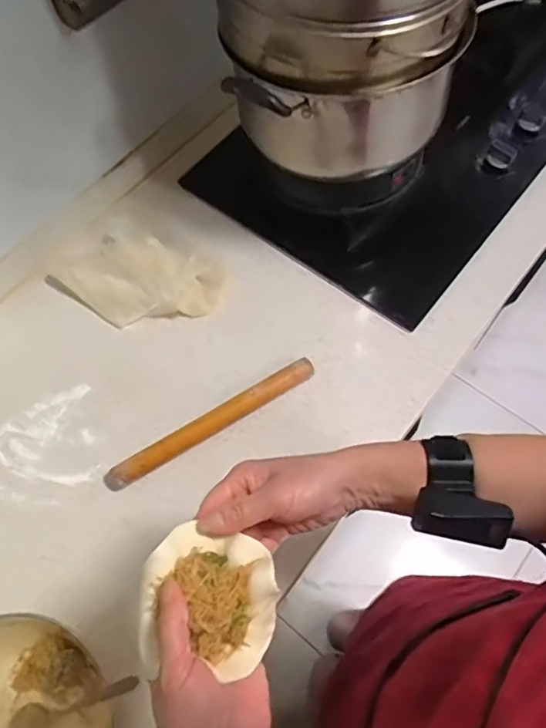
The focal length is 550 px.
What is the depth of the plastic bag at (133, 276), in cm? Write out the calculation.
Endpoints: (71, 260), (209, 313)
Actual size: about 21.0 cm
Size in the image = sqrt((209 - 71)^2 + (313 - 260)^2) = 148 px
Depth = focal length * actual size / size in the image = 550 * 21.0 / 148 = 78.0 cm
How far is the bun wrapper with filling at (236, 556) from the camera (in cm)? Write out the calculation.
Endpoints: (222, 537), (222, 683)
Actual size: about 10.4 cm
Size in the image = 683 - 537 = 146 px
Depth = focal length * actual size / size in the image = 550 * 10.4 / 146 = 39.2 cm
